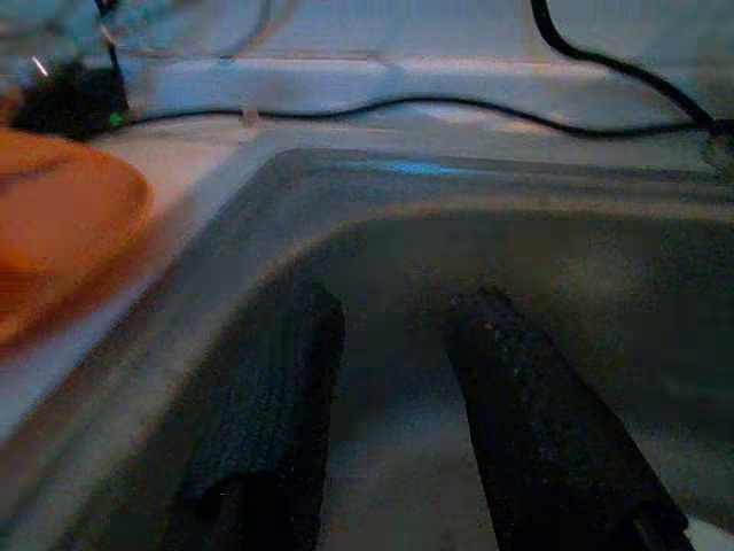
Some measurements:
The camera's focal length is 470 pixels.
The surface at (390, 52) is how far from the camera?
0.291 m

The surface at (57, 52) is how far from the camera?
0.311 m

The surface at (307, 336) is how far from the camera?
0.081 m

The surface at (634, 150) is how far from the camera?
0.255 m

The surface at (341, 32) is how far from the camera?
0.289 m

The surface at (624, 90) is how far from the camera?
0.258 m

